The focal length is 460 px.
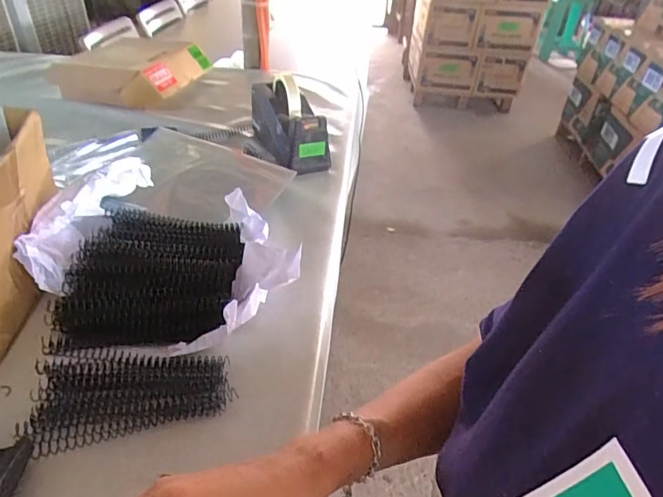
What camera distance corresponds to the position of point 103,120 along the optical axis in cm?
85.4

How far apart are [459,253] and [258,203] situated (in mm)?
1346

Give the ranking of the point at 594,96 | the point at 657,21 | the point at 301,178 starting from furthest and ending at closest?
the point at 594,96 > the point at 657,21 > the point at 301,178

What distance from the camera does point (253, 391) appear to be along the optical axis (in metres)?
0.406

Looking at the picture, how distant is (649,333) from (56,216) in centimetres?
49.5

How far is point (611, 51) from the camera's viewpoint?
194.0cm

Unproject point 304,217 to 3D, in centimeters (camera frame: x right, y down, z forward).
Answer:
(-3.8, -4.2, 64.0)

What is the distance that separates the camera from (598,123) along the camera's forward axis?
6.760 ft

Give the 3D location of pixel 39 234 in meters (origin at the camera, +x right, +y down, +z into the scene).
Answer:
(-0.301, -0.014, 0.463)

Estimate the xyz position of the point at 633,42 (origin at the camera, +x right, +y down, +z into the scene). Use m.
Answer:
(1.152, -0.787, 1.840)

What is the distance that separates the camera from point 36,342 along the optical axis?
0.412 m

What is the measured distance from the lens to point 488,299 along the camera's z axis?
5.413 feet

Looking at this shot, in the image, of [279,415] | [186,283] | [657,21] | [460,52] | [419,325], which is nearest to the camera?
[279,415]

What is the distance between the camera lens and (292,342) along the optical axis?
1.530 feet

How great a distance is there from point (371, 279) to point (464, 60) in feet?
4.673

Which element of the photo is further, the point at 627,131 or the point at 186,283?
the point at 627,131

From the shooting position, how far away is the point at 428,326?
1.559 metres

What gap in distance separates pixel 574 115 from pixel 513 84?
38.2 cm

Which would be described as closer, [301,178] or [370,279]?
[301,178]

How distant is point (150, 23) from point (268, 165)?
1.408 metres

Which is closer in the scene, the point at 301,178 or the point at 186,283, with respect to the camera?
the point at 186,283

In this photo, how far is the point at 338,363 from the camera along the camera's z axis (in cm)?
141.1

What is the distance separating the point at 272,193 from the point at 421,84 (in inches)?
88.62
